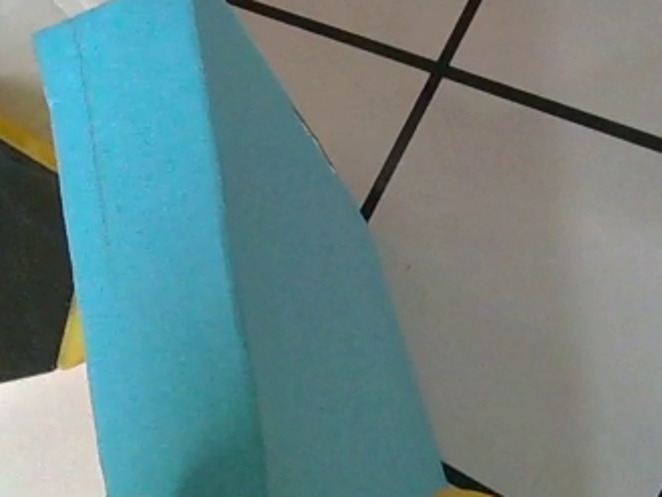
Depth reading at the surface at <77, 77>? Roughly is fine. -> 11 cm
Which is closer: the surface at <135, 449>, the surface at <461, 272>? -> the surface at <135, 449>
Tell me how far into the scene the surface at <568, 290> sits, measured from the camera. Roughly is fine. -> 21 cm
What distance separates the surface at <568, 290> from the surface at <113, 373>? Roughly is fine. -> 14 cm
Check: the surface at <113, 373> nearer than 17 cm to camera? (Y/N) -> Y
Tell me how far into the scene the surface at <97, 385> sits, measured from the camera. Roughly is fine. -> 10 cm
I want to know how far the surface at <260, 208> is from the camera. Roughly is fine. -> 11 cm
